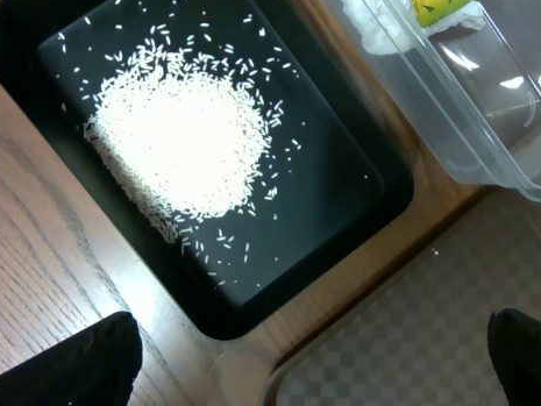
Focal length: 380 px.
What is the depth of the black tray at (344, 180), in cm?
28.6
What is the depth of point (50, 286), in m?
0.280
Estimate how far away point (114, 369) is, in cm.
8.4
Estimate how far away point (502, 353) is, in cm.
9.1
